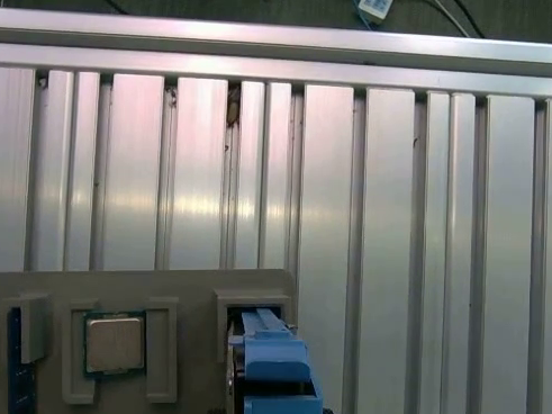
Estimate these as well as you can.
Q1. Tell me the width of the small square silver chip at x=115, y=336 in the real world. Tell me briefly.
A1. The width across the small square silver chip at x=115, y=336 works out to 0.031 meters.

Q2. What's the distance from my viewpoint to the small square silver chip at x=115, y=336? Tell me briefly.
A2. The camera sees the small square silver chip at x=115, y=336 at a depth of 0.255 meters.

